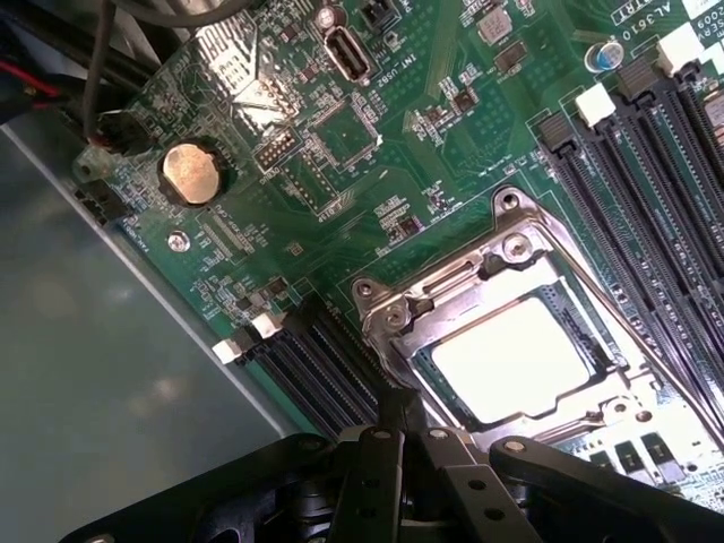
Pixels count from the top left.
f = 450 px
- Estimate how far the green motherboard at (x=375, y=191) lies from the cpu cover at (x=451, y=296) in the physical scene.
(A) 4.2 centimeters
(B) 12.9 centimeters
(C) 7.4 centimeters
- A
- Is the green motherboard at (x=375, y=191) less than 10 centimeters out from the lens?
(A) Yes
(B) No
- B
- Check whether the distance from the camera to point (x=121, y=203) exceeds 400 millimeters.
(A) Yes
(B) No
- B
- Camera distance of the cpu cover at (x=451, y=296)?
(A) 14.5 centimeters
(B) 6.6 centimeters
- A
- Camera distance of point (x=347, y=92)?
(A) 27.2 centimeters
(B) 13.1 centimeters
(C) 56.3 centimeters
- B
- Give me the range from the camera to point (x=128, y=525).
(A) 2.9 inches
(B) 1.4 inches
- A
